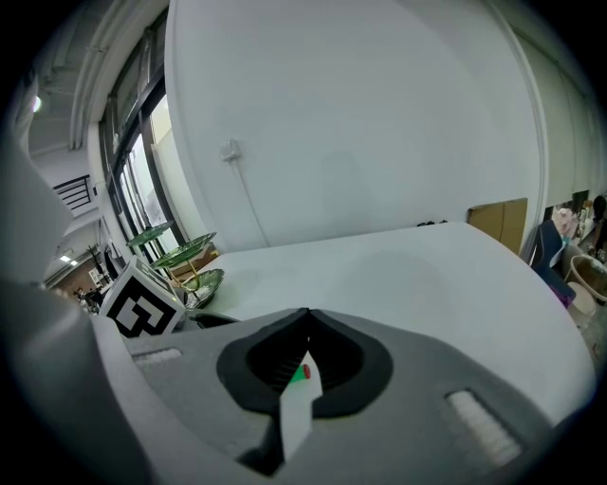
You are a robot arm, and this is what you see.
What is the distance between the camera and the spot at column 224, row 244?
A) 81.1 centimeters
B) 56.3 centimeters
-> A) 81.1 centimeters
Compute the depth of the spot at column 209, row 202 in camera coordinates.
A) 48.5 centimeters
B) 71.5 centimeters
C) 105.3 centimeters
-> B) 71.5 centimeters
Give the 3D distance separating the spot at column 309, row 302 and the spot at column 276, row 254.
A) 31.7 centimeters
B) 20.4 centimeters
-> A) 31.7 centimeters
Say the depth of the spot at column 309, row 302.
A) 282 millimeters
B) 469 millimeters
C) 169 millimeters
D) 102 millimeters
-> A) 282 millimeters
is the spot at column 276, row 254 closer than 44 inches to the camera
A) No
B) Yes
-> B) Yes
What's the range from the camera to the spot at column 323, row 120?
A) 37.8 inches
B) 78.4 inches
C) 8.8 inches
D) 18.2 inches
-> D) 18.2 inches
